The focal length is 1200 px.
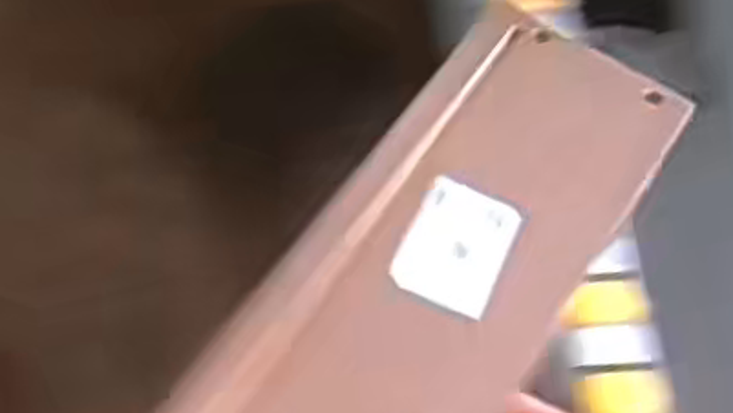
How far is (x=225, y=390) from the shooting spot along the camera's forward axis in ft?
1.58

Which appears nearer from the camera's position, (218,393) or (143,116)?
(218,393)

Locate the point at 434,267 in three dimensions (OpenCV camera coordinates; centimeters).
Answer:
(2.9, 2.7, 52.6)

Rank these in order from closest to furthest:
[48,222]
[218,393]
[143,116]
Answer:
[218,393], [48,222], [143,116]

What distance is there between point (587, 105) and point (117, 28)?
145.1 centimetres

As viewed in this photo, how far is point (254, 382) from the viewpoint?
1.587 feet

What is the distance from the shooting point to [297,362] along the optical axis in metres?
0.49

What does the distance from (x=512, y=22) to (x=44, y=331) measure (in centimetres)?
82.6

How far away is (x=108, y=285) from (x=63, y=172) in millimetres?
309

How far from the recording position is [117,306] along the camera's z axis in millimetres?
1319

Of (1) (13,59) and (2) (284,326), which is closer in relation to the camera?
(2) (284,326)

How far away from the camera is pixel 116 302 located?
1.33 meters

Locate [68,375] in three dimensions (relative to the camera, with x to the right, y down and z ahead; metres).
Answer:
(-0.312, 0.177, 1.237)

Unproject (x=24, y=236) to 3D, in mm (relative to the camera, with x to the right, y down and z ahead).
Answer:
(-426, 37, 1477)

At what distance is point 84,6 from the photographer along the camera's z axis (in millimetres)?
2007

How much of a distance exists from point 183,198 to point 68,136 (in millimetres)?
272

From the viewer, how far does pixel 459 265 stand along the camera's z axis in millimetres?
530

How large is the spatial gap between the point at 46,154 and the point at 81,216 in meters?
0.18

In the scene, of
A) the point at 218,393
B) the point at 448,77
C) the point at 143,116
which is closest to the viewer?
the point at 218,393

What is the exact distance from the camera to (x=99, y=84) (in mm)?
1791

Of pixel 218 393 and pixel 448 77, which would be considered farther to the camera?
pixel 448 77

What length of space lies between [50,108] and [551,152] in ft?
4.29

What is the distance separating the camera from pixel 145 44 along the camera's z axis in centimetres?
187.9
